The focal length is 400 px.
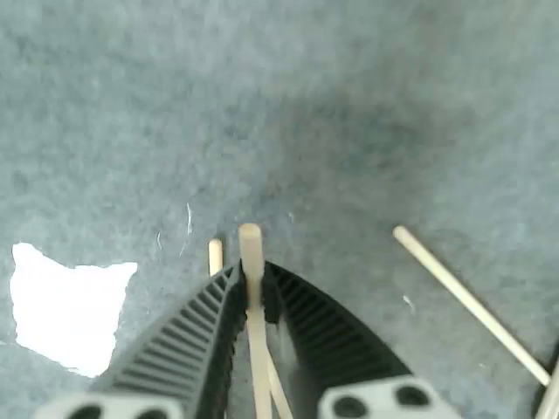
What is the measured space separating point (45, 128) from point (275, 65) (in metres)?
0.083

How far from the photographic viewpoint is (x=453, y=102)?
138 mm

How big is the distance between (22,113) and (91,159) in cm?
2.7

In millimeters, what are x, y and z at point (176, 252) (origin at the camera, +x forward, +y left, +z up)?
(156, 37, -18)

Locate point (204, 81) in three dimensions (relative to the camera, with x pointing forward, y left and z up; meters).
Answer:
(0.137, 0.023, 0.043)

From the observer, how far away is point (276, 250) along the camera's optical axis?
157mm

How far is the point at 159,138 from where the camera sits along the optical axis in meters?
0.142

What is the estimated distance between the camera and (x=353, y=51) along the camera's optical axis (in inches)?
5.27

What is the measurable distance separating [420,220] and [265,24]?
9.1cm

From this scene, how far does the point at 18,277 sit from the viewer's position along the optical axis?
15.8 cm

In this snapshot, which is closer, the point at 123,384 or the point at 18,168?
the point at 123,384

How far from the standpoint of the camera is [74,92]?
137 millimetres

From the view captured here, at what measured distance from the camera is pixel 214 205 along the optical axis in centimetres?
15.0

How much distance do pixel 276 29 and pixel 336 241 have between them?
8.0 cm

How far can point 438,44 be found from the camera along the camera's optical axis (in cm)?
13.2

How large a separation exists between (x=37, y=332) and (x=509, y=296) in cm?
19.7

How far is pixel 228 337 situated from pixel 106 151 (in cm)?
8.2

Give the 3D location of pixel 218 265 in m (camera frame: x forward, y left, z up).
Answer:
(0.157, 0.021, -0.023)

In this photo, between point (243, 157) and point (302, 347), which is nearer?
point (302, 347)

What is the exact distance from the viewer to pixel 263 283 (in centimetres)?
12.2
